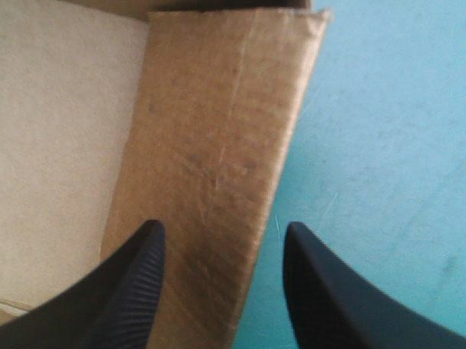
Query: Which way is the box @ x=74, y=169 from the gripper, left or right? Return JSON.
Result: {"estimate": "left"}
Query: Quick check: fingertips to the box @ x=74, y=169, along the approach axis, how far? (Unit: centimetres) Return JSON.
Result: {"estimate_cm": 9.1}
